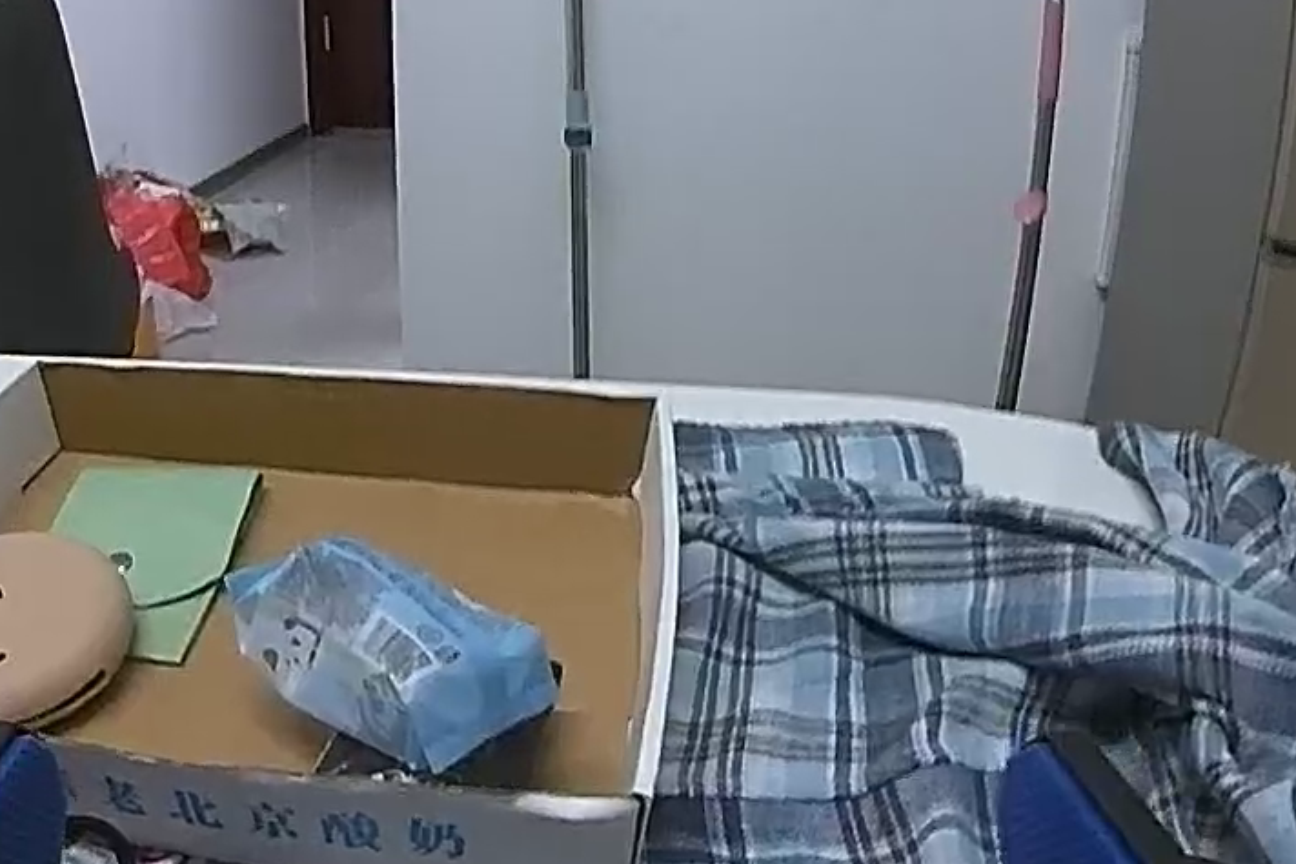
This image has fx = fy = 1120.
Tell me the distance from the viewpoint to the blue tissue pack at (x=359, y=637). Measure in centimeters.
Looks like 25.3 centimeters.

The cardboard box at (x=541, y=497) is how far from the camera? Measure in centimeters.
Approximately 39.4 centimeters.

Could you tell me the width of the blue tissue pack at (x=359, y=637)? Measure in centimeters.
Close to 4.3 centimeters.

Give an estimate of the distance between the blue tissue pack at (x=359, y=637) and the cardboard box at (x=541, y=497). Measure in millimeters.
149 millimeters

